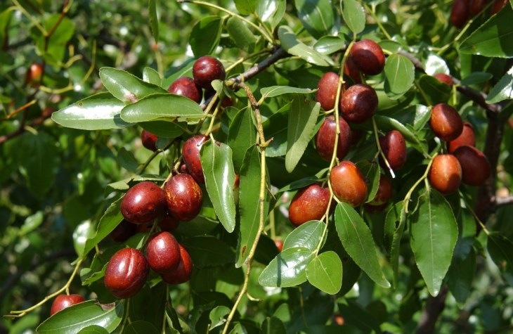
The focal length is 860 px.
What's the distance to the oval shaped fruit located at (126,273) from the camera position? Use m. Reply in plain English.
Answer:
About 0.431 meters.
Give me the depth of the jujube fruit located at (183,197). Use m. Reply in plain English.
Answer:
It's 0.436 meters away.
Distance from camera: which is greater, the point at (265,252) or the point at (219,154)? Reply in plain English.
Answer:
The point at (265,252) is farther.
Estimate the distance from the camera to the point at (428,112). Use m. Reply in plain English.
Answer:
Depth: 0.494 meters.
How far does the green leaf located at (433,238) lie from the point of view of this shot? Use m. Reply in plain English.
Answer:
Close to 0.472 meters.
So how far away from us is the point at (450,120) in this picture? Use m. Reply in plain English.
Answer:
I'd say 0.481 meters.
